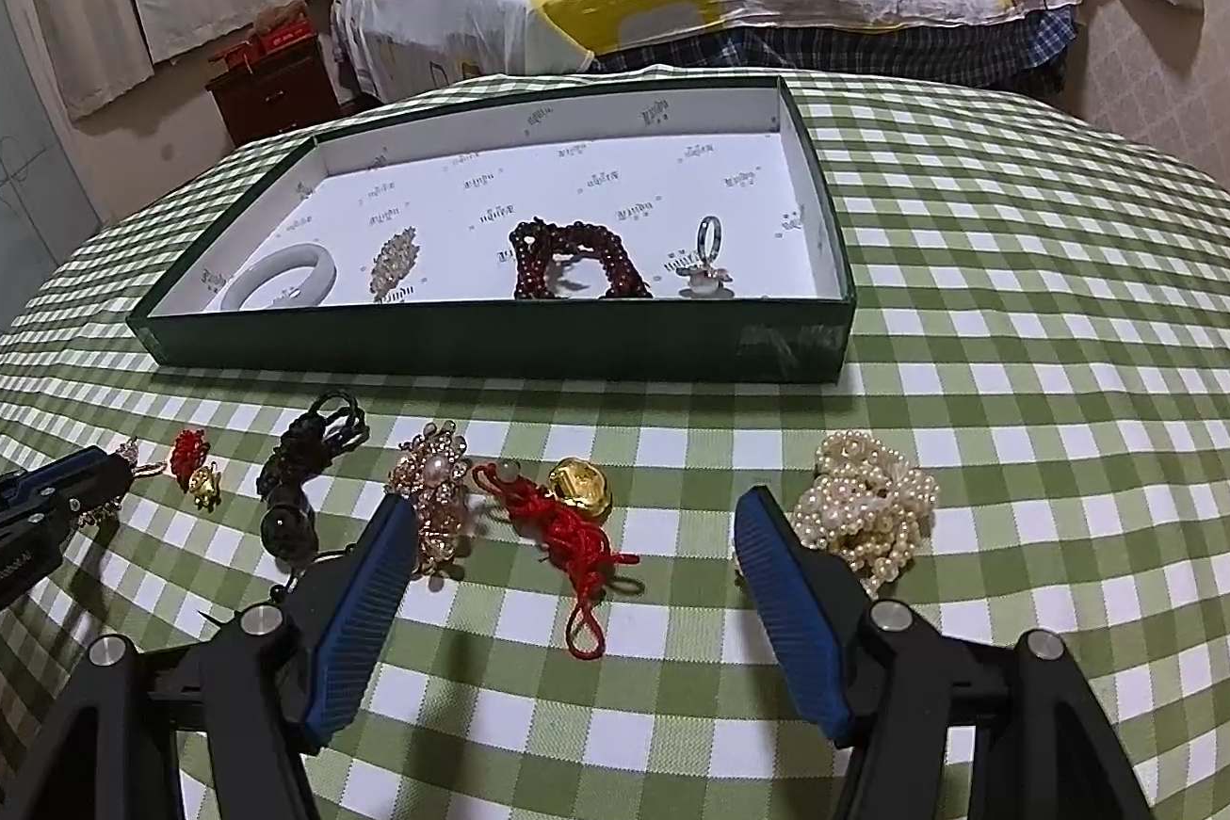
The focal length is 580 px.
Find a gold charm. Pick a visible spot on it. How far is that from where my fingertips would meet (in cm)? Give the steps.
Where the fingertips would meet: at (576, 518), depth ≈ 12.9 cm
Gold charm: at (578, 484), depth ≈ 15.9 cm
Ahead = object depth - fingertip depth = 15.9 - 12.9 = 3.0 cm
Right of the fingertips ≈ 0.1 cm
Down from the fingertips ≈ -0.2 cm
Straight-line distance = √(ahead² + right² + down²) = √(3.0² + 0.1² + (-0.2)²) = 3.0 cm
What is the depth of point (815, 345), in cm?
16.4
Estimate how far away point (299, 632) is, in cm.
7.1
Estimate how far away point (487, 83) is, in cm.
51.0
